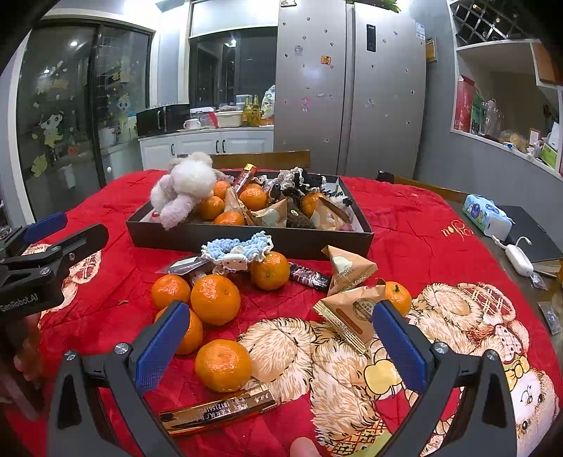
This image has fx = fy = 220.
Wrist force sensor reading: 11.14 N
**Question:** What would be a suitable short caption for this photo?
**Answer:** Robot grippers reach towards a table with a red cloth, spread with fruit and wrapped snacks.

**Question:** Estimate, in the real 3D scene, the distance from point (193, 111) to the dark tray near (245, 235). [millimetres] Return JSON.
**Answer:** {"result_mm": 2076}

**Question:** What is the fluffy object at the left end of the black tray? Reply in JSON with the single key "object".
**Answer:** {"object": "stuffed toy"}

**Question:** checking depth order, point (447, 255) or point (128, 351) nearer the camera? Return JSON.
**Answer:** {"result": "point (128, 351)"}

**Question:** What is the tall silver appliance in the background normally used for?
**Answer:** It is normally used for keeping food and drinks cold.

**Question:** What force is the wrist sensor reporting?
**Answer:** The wrist sensor is reporting a force of 11.14 N.

